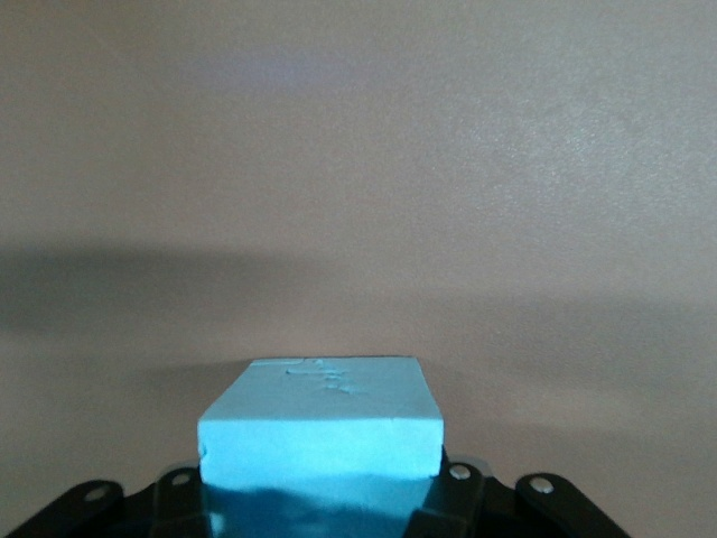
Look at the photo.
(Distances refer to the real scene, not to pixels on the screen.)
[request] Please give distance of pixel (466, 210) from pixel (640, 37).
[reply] Approx. 8.6 cm.
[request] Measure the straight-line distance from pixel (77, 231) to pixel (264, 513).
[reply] Approx. 12.5 cm.
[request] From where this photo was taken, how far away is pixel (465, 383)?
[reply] Approx. 16.9 cm.
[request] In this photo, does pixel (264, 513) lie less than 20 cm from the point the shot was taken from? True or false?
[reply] True.
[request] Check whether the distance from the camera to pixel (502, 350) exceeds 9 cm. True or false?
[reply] True.
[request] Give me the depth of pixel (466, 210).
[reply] Approx. 16.1 cm.
